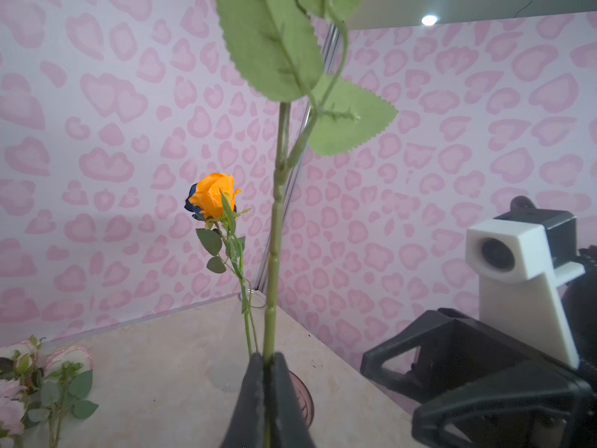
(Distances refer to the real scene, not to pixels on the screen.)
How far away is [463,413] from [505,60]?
79.1 cm

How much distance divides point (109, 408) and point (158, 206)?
0.40 metres

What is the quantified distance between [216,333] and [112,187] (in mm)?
443

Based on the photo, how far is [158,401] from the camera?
1.502ft

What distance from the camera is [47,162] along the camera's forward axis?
0.40m

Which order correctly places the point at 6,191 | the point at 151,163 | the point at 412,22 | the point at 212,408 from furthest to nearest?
1. the point at 412,22
2. the point at 151,163
3. the point at 212,408
4. the point at 6,191

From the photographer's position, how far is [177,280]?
2.335ft

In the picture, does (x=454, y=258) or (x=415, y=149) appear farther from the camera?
(x=415, y=149)

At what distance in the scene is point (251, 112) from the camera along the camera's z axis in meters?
0.73

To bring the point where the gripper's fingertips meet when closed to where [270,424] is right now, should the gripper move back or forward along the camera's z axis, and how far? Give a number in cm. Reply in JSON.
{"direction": "back", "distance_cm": 2.1}

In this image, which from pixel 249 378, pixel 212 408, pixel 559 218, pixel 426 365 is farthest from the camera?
pixel 212 408

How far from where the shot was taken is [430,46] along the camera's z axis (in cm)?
73.8

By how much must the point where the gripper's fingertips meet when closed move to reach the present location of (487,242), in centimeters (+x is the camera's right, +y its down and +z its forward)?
(13.3, -4.0, 8.5)

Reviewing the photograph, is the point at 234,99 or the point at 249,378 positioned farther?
the point at 234,99

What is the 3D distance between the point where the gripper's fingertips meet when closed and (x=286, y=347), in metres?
0.71

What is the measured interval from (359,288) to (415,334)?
0.67 m

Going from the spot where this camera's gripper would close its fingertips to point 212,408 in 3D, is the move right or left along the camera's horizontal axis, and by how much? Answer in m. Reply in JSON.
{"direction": "left", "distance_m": 0.163}

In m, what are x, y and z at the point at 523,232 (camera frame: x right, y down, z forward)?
(0.125, 0.004, 0.160)

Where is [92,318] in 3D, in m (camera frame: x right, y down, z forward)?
(-0.500, 0.214, 0.546)

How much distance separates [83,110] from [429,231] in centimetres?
85.1

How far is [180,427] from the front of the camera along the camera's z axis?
0.43m

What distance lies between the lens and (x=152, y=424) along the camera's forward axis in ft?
1.37

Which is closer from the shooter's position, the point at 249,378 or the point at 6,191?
the point at 249,378

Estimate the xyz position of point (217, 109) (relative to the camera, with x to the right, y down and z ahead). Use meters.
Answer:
(-0.219, -0.286, 0.647)

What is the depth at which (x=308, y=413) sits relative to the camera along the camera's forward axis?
0.32m

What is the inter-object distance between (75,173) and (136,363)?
394 millimetres

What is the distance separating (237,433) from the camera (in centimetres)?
5.9
